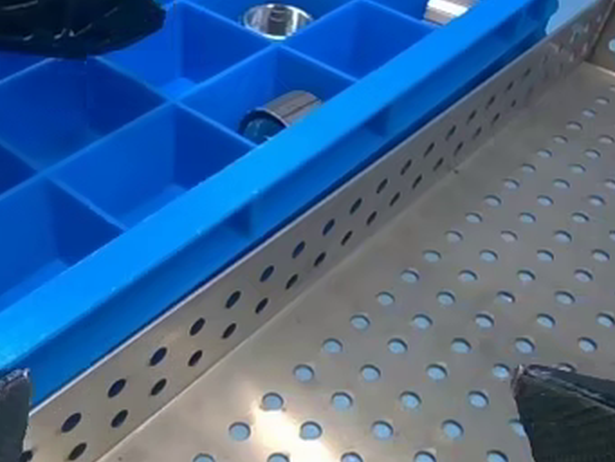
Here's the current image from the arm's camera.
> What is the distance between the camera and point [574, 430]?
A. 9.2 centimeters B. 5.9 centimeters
A
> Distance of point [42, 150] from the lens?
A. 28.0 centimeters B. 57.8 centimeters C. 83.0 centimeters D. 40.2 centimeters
A
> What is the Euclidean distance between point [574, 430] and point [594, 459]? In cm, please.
0.5 centimeters
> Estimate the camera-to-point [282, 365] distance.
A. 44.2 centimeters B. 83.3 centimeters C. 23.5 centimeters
C
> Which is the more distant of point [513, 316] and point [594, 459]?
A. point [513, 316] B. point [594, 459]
A
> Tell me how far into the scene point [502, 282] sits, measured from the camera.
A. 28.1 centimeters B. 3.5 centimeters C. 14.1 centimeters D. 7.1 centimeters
A
